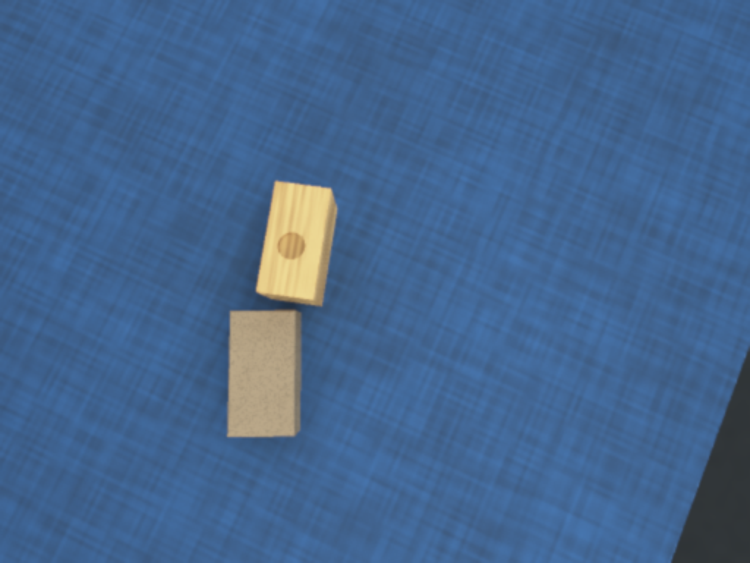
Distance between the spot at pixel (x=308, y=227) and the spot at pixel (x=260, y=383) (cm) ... 9.2 cm
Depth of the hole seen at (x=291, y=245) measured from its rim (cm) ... 0.4 cm
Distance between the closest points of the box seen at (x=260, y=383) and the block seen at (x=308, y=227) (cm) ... 0.6 cm
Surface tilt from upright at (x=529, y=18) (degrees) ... 90 degrees
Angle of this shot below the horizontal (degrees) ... 83 degrees
